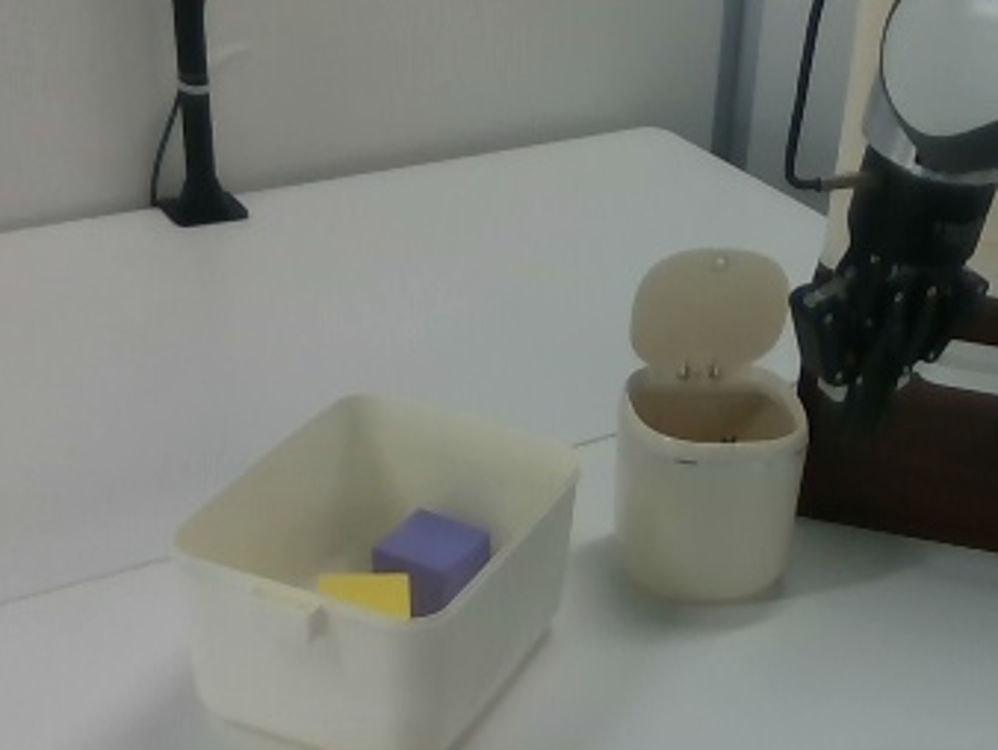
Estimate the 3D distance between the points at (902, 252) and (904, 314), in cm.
6.4
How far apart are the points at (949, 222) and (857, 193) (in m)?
0.056
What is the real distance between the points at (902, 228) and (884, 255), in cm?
2.5
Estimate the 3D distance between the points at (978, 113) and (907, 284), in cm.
23.7
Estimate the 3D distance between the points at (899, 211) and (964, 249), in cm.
4.5
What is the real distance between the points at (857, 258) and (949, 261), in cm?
5.0
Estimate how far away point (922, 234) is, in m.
0.961
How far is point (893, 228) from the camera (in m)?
0.964
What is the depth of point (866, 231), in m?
0.976
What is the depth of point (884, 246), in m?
0.972
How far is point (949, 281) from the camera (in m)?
1.031
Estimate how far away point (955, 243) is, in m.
0.969
